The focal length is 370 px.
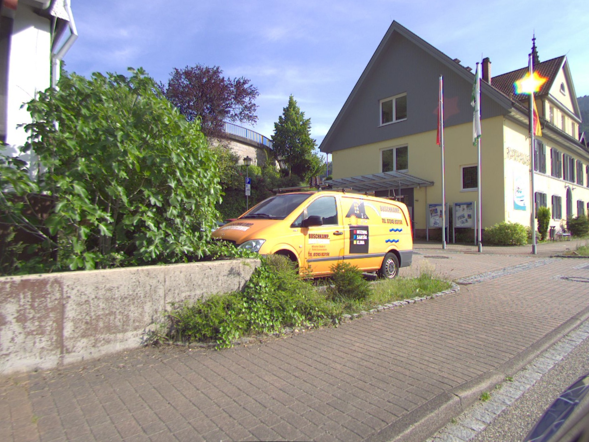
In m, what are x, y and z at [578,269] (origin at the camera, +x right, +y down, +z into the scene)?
(8.01, 1.30, 10.75)

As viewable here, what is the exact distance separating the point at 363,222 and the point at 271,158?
98.6 ft

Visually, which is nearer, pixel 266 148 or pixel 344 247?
pixel 344 247

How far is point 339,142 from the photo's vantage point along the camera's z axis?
91.6ft

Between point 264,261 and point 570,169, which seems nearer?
point 264,261

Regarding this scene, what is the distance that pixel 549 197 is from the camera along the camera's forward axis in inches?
971

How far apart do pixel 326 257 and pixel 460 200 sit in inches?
674

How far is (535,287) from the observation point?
8.02 meters

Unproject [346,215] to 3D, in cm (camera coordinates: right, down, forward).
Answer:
(102, -11, 735)

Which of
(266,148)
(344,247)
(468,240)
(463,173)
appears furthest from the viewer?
(266,148)

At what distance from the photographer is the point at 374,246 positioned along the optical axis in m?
7.83

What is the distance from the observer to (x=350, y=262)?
6087 mm

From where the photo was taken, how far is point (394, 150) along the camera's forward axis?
24.7 m

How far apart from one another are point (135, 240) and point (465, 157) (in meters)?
20.7

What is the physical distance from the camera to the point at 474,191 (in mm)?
20890

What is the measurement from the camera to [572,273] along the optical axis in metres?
9.98

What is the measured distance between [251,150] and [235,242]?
3100cm

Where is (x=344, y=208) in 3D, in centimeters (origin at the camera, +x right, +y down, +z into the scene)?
(99, -24, 736)

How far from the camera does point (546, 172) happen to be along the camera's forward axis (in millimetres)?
24195

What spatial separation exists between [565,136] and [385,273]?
977 inches

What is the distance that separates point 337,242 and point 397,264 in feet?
7.01

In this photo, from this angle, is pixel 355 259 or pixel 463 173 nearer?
pixel 355 259

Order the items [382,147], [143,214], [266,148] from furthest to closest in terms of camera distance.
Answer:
[266,148], [382,147], [143,214]
